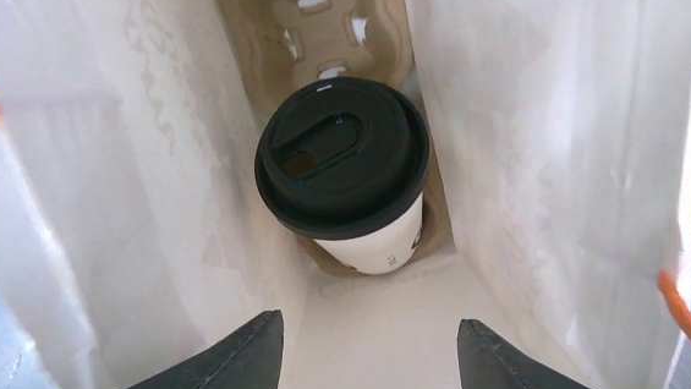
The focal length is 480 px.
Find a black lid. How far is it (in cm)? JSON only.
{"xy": [344, 147], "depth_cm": 22.3}
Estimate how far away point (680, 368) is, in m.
0.43
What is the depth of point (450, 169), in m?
0.28
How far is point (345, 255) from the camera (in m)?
0.28
